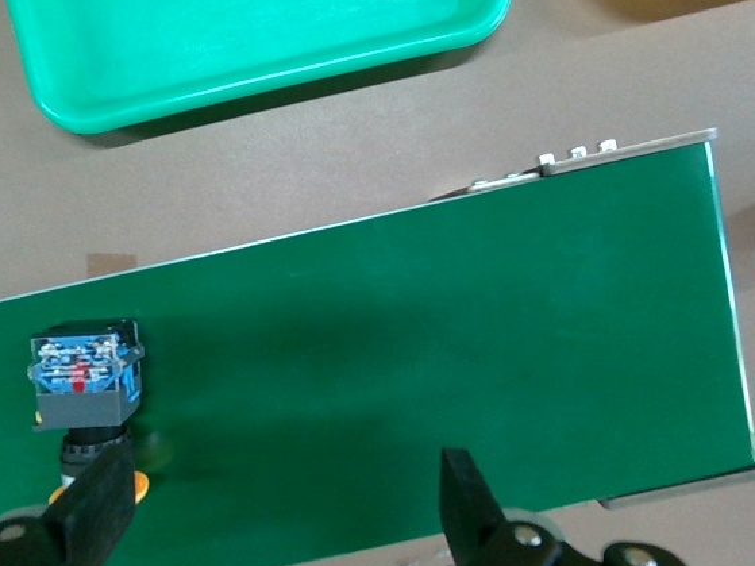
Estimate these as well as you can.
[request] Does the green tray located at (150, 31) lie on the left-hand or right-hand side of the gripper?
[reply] For the green tray located at (150, 31), it's left.
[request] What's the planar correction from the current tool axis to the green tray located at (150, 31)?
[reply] Go 85 mm to the left and 177 mm up.
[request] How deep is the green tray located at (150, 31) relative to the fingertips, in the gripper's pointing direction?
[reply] Roughly 146 mm.
